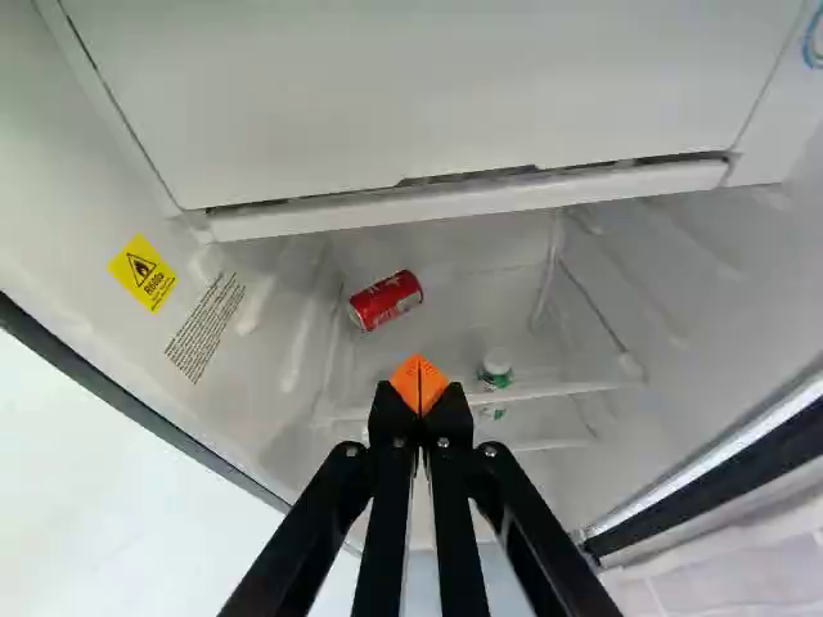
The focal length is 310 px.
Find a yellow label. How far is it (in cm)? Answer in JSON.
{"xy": [138, 269], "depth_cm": 15.6}
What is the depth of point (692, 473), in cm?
32.1
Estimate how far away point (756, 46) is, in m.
0.14
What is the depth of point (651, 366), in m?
0.35
